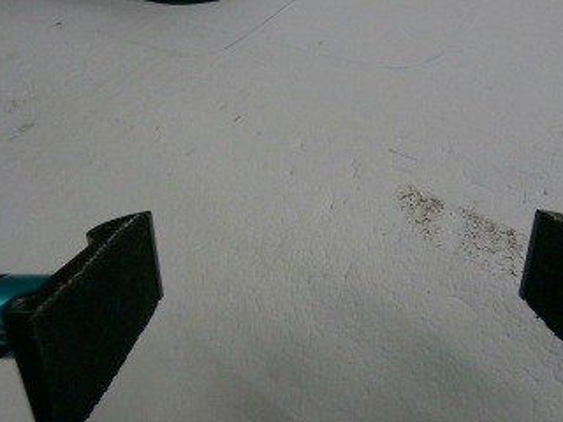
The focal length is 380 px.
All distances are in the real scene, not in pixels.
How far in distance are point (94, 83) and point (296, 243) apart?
0.187m

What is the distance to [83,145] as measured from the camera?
8.28 inches

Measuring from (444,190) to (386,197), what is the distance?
0.080 feet

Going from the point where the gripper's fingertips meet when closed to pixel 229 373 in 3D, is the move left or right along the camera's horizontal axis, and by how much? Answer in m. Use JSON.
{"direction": "left", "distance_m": 0.030}

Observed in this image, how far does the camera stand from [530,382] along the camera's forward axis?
109 millimetres

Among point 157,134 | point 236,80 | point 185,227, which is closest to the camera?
point 185,227

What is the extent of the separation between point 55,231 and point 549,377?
194 mm

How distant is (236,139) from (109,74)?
0.121 meters

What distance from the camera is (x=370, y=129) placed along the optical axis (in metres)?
0.188

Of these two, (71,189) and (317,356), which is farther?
(71,189)

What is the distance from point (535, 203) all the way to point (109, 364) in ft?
0.512

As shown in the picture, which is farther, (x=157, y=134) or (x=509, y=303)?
(x=157, y=134)

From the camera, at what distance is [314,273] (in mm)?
141

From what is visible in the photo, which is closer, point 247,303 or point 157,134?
point 247,303

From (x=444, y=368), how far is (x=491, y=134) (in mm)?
115

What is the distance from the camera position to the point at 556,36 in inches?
8.63

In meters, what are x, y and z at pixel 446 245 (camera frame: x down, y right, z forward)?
(0.013, 0.062, 0.141)

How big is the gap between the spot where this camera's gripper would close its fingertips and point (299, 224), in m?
0.045

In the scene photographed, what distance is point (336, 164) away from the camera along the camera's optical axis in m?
0.176

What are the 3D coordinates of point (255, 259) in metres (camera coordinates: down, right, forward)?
(0.019, -0.010, 0.149)

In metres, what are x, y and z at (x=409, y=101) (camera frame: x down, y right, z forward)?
(-0.058, 0.067, 0.198)

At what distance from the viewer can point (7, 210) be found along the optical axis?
0.608 ft

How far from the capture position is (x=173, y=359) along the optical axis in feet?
0.422

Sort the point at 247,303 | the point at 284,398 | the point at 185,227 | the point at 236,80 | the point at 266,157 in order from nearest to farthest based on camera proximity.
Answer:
the point at 284,398 < the point at 247,303 < the point at 185,227 < the point at 266,157 < the point at 236,80

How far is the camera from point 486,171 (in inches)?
6.34

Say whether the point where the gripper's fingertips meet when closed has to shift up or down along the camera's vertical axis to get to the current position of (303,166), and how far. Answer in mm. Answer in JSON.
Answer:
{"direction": "up", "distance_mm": 27}

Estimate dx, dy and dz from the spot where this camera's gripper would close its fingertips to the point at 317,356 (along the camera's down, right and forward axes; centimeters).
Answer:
(4.0, -0.2, 1.0)
